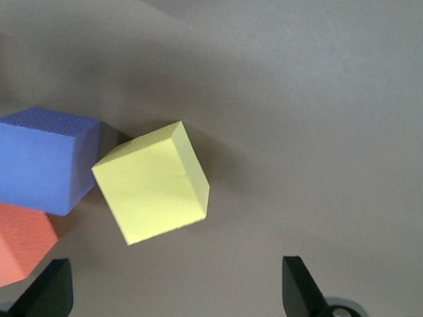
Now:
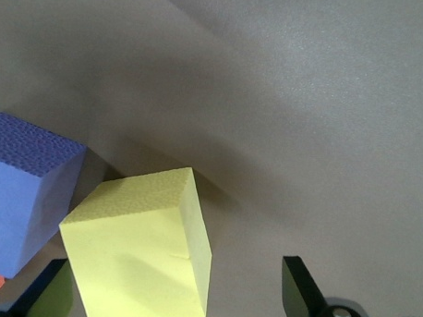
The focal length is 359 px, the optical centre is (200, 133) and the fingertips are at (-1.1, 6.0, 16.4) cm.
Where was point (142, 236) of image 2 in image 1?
[150, 164]
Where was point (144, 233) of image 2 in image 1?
[151, 162]
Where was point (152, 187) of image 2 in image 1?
[153, 136]
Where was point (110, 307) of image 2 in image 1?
[137, 221]
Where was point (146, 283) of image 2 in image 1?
[159, 199]
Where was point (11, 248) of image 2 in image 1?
[61, 193]
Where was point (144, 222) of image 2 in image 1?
[150, 154]
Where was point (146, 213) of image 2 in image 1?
[150, 146]
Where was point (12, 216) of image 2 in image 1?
[58, 169]
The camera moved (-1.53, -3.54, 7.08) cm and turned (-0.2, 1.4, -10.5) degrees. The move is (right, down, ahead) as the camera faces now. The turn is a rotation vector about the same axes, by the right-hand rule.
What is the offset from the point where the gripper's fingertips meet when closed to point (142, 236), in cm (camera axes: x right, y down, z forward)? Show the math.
Same point in image 1: (150, 164)
Lens distortion: small
Corrected for the turn = (150, 164) rotated by (0.2, -1.4, 10.5) degrees = (136, 152)
Shift in y = 152 - 236 = -84 px
Pixels from centre = 152 - 133 = 19 px
Depth = (focal length · move down - pixels from centre · move ahead) / shift = (359 · (-3.54) - 19 · 7.08) / (-84) = (-1270.86 - 134.52) / (-84) = -1405.38 / (-84) = 16.7 cm
Right of the camera = (x - centre x) · depth / focal length = (142 - 200) · 16.7 / 359 = -2.7 cm
Down from the camera = (y - centre y) · depth / focal length = (236 - 133) · 16.7 / 359 = 4.8 cm
Offset = (right, down, depth) - fingertips = (-2.7, 4.8, 16.7) - (-1.1, 6.0, 16.4) = (-1.6, -1.2, 0.3) cm
Between the fingers? maybe
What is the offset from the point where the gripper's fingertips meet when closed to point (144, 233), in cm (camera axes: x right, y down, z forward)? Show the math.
Same point in image 1: (151, 162)
Lens distortion: small
Corrected for the turn = (151, 162) rotated by (0.2, -1.4, 10.5) degrees = (138, 151)
Shift in y = 151 - 233 = -82 px
Pixels from centre = 151 - 133 = 18 px
Depth = (focal length · move down - pixels from centre · move ahead) / shift = (359 · (-3.54) - 18 · 7.08) / (-82) = (-1270.86 - 127.44) / (-82) = -1398.3 / (-82) = 17.1 cm
Right of the camera = (x - centre x) · depth / focal length = (144 - 200) · 17.1 / 359 = -2.7 cm
Down from the camera = (y - centre y) · depth / focal length = (233 - 133) · 17.1 / 359 = 4.8 cm
Offset = (right, down, depth) - fingertips = (-2.7, 4.8, 17.1) - (-1.1, 6.0, 16.4) = (-1.6, -1.2, 0.7) cm
Between the fingers? maybe
